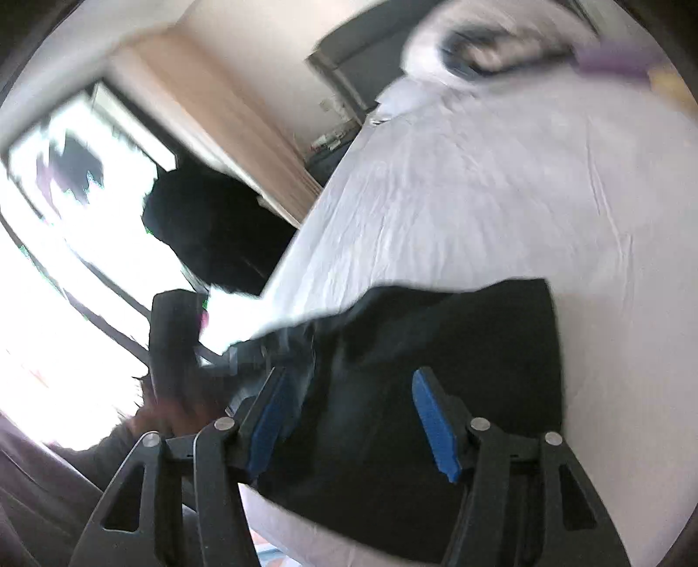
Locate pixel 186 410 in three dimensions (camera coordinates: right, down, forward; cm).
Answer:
(-13.2, 9.0, 17.6)

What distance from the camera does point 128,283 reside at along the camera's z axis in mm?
1572

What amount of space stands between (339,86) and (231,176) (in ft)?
3.348

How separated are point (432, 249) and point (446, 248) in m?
0.021

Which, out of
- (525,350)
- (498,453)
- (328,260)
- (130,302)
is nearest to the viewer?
(498,453)

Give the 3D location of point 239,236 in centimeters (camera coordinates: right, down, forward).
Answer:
(-46.2, -27.4, 104.6)

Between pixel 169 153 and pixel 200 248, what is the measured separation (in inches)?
37.71

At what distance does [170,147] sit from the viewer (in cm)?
121.7

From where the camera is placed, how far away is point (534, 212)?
9.68 inches

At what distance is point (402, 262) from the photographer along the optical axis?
34.5cm

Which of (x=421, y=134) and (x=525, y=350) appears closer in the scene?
(x=525, y=350)

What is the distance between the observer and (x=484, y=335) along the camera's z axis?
0.201m

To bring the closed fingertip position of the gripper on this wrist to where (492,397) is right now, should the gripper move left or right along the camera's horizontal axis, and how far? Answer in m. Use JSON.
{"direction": "right", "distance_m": 0.105}

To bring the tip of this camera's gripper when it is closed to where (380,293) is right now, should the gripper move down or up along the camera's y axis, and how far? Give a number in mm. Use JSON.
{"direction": "up", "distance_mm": 44}

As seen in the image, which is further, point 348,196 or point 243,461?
point 348,196

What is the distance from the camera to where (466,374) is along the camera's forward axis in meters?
0.192

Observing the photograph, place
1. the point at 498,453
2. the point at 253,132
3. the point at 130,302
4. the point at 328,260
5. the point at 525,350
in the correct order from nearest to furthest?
the point at 498,453, the point at 525,350, the point at 328,260, the point at 130,302, the point at 253,132

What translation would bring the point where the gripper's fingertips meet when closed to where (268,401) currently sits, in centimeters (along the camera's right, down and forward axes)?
(-3.1, 0.1, -3.8)

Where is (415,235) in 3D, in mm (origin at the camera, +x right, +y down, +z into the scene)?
(95, -92, 362)

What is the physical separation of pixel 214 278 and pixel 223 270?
5.2 centimetres

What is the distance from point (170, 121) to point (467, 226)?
183.9cm

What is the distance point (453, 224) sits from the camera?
1.067 ft

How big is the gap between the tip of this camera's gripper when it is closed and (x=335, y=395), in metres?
0.146

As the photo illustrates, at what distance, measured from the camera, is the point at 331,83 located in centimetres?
136.7

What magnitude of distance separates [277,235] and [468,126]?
94.0cm

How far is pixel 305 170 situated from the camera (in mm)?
1726

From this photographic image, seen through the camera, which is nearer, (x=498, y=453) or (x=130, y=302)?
(x=498, y=453)
